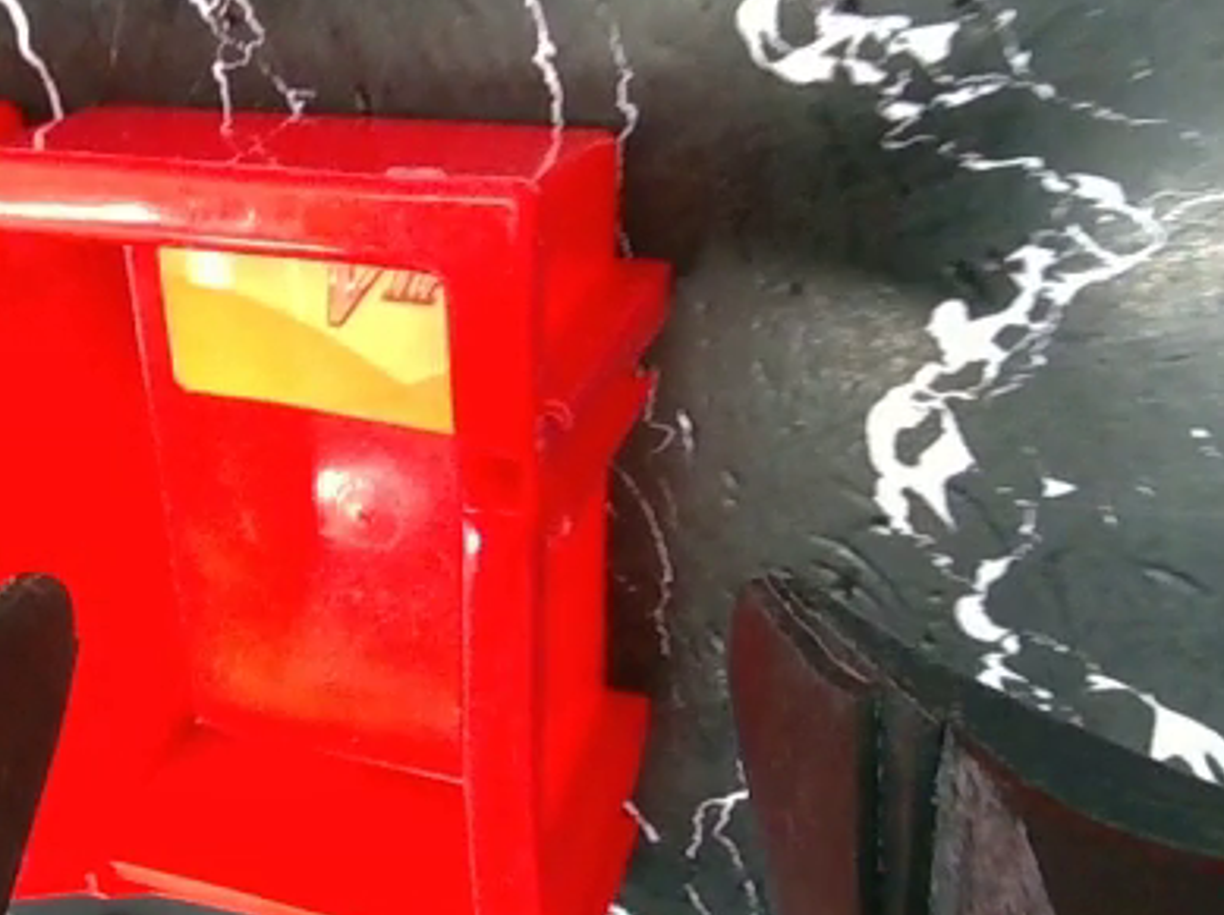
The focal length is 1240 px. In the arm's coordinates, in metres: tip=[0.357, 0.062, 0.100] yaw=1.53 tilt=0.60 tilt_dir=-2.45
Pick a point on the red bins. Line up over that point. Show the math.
Red bins: at (542, 639)
Spot straight below the gripper: (441, 548)
Offset right in the picture ≈ 0.013 m
Offset up in the picture ≈ -0.014 m
Picture right, in the arm's axes = (cos(yaw), sin(yaw)) = (cos(1.53), sin(1.53)) = (0.041, 0.999)
Picture up, in the arm's axes = (-sin(yaw), cos(yaw)) = (-0.999, 0.041)
Move = offset right × picture right + offset up × picture up = 0.013 × (0.041, 0.999) + (-0.014) × (-0.999, 0.041) = (0.015, 0.012) m
New position = tip + move = (0.357, 0.062) + (0.015, 0.012) = (0.372, 0.074) m
Length of the move = √(0.015² + 0.012²) = 0.019 m
Lined up before the move (within 0.02 m)? 0.019 < 0.02, so yes
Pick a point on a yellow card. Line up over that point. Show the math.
Yellow card: at (309, 338)
Spot straight below the gripper: (441, 548)
Offset right in the picture ≈ -0.056 m
Offset up in the picture ≈ -0.002 m
Picture right, in the arm's axes = (cos(yaw), sin(yaw)) = (cos(1.53), sin(1.53)) = (0.041, 0.999)
Picture up, in the arm's axes = (-sin(yaw), cos(yaw)) = (-0.999, 0.041)
Move = offset right × picture right + offset up × picture up = -0.056 × (0.041, 0.999) + (-0.002) × (-0.999, 0.041) = (0.000, -0.056) m
New position = tip + move = (0.357, 0.062) + (0.000, -0.056) = (0.357, 0.006) m
Length of the move = √(0.000² + (-0.056)²) = 0.056 m
Lined up before the move (within 0.02 m)? 0.056 ≥ 0.02, so no
